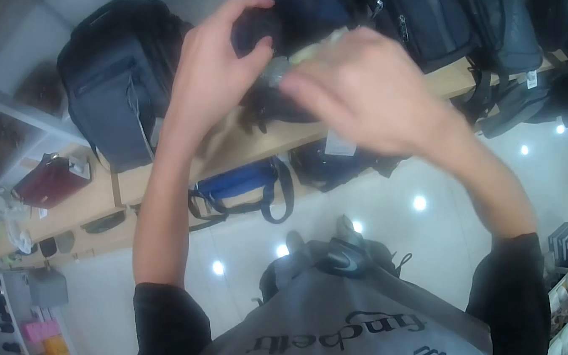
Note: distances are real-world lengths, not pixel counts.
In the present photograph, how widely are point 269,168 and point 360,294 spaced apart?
1.666 feet

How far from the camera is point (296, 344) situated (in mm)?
245

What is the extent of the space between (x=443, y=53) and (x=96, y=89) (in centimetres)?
51.5

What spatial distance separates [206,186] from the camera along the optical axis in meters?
0.76

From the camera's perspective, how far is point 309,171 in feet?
2.70

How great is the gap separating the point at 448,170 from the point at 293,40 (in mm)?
236

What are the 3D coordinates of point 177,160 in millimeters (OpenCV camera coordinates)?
(-107, -16, 245)

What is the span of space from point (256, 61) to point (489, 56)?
16.54 inches

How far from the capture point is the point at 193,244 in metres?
1.58

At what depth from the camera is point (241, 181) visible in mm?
771

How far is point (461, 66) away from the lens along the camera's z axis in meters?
0.37

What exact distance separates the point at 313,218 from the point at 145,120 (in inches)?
49.83

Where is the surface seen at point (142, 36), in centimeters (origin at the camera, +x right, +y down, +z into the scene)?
(-18.3, -17.4, 25.6)

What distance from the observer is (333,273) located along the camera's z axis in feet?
1.44

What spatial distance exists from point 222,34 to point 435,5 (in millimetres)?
316

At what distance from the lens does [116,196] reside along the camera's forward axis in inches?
17.22

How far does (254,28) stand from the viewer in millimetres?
261

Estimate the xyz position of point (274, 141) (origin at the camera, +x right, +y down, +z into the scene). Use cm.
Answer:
(-1.4, -5.7, 40.7)
